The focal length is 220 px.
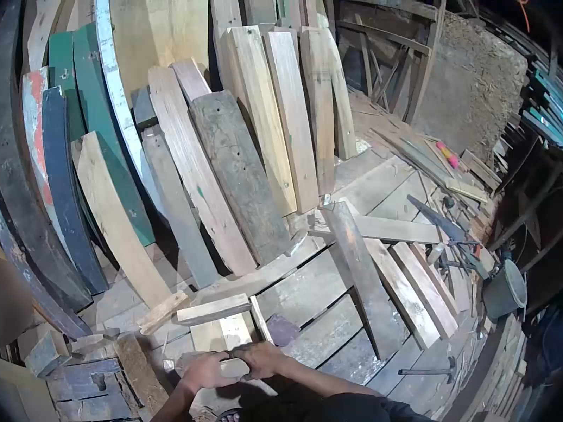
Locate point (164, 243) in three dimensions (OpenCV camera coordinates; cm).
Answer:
(-45.5, 13.1, 75.4)

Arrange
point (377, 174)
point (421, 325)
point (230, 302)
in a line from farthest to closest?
1. point (377, 174)
2. point (421, 325)
3. point (230, 302)

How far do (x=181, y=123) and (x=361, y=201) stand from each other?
0.869 metres

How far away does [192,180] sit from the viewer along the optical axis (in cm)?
58.8

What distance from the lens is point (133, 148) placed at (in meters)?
0.563

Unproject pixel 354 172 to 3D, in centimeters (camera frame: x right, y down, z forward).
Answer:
(40.2, -21.2, 113.3)

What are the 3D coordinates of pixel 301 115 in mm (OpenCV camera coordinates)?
(77, -351, 743)

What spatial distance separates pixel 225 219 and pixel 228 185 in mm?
106

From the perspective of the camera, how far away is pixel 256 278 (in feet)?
2.443

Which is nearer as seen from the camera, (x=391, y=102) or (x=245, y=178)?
(x=245, y=178)

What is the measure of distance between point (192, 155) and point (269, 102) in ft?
1.066

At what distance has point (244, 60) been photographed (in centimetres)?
58.3

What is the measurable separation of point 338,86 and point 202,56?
0.659m

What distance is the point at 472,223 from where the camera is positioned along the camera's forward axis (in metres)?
0.926

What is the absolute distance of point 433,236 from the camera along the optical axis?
32.27 inches

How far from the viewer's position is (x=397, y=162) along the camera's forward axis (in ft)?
3.930

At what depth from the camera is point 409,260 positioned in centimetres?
77.8

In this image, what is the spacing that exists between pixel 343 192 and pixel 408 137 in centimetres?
81.4

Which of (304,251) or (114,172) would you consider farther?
(304,251)

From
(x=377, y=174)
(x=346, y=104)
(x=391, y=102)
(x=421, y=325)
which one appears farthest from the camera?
(x=391, y=102)

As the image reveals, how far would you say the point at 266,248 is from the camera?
0.726 m

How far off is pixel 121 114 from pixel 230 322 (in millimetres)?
744

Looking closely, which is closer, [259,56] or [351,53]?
[259,56]
